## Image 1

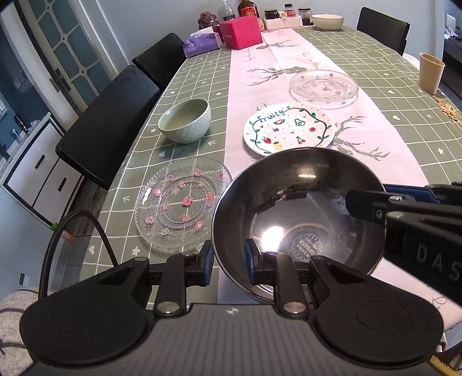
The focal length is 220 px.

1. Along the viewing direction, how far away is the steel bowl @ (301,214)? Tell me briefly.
Its depth is about 18.5 cm.
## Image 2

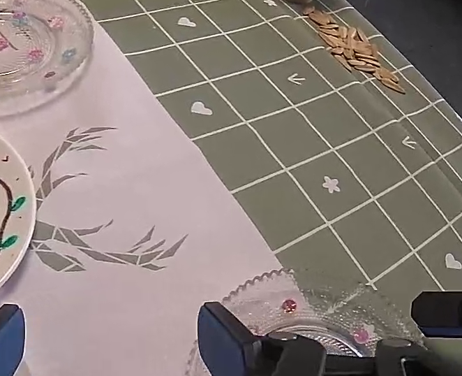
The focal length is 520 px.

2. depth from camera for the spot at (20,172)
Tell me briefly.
I'd estimate 28.4 cm.
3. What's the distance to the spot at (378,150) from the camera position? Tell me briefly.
40.0 cm.
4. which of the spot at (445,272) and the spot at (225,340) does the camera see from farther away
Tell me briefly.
It would be the spot at (445,272).
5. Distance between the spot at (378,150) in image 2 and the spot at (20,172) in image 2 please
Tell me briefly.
I'd say 26.6 cm.
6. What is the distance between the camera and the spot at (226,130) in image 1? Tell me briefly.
38.0 cm or so.
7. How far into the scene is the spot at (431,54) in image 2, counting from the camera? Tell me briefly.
Its depth is about 202.5 cm.
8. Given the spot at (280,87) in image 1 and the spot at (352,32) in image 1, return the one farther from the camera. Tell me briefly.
The spot at (352,32) in image 1, it's more distant.
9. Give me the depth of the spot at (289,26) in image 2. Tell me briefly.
The spot at (289,26) in image 2 sits about 47.0 cm away.
